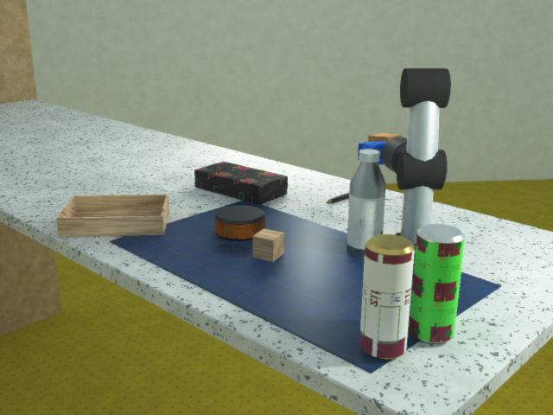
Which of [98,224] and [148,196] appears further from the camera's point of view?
[148,196]

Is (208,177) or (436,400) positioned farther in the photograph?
(208,177)

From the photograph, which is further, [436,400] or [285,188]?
[285,188]

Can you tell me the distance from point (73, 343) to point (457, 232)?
191.8 cm

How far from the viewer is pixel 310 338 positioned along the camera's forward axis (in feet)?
2.536

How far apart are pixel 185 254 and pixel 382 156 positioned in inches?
15.32

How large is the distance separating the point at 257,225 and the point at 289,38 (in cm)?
295.6

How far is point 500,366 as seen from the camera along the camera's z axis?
0.724 m

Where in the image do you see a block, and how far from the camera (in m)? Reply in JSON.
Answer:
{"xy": [268, 245], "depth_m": 0.976}

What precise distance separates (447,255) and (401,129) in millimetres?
3463

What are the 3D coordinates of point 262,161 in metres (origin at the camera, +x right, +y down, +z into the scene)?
(-0.033, -0.109, 1.528)

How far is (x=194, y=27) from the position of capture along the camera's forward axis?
147.60 inches

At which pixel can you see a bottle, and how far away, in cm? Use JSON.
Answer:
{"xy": [365, 203], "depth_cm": 96.6}

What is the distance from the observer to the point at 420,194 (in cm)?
93.3

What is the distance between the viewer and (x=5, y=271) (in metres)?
2.352

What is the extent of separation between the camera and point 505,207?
3781 millimetres

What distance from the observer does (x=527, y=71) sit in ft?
13.299

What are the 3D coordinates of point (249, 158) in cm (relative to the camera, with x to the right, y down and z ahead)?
(-6.5, -11.6, 155.0)

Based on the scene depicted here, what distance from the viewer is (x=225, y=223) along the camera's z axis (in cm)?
105.0
